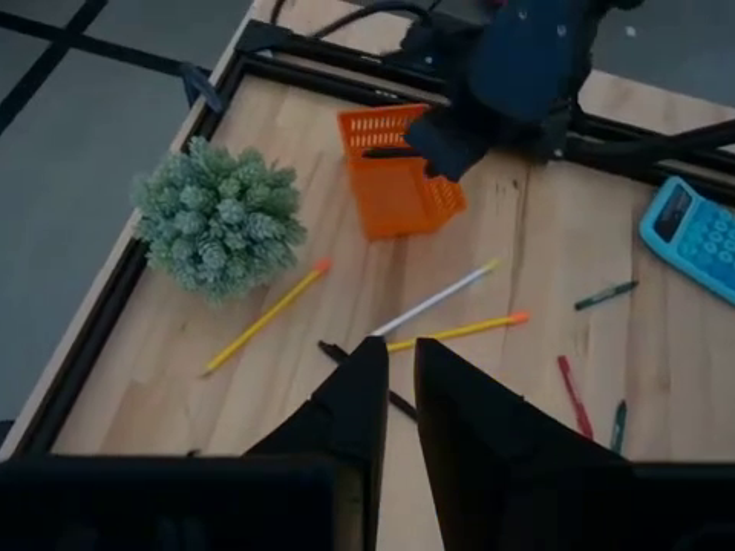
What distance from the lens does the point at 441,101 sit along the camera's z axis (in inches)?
26.10

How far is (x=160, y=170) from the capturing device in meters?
0.42

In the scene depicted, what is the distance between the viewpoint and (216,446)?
45.0 cm

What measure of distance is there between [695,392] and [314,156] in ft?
1.65

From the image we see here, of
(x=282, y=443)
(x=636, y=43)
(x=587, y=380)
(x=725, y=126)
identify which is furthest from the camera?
(x=636, y=43)

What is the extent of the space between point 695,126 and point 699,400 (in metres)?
0.40

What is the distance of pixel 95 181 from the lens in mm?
1483

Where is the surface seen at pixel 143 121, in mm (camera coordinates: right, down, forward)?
(-735, -504, 1615)

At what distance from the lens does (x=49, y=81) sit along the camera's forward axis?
164.0cm

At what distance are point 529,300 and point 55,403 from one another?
481mm

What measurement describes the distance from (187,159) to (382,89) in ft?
1.04

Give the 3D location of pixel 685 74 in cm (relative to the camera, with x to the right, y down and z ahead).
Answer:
(126.5, -80.2, 196.9)

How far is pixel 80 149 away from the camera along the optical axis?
1.53m

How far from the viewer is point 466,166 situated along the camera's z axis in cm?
37.3

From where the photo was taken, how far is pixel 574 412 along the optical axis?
50.4 cm

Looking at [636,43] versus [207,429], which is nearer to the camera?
[207,429]

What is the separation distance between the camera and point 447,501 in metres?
0.08

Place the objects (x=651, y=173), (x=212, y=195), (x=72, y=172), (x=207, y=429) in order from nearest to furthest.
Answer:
(x=212, y=195) < (x=207, y=429) < (x=651, y=173) < (x=72, y=172)

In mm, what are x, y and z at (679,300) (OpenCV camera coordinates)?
(364, 30, 577)

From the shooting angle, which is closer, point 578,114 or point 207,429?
point 207,429

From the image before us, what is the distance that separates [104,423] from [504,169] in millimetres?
529

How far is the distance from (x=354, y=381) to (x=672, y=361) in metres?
0.57

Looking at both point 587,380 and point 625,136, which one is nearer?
point 587,380
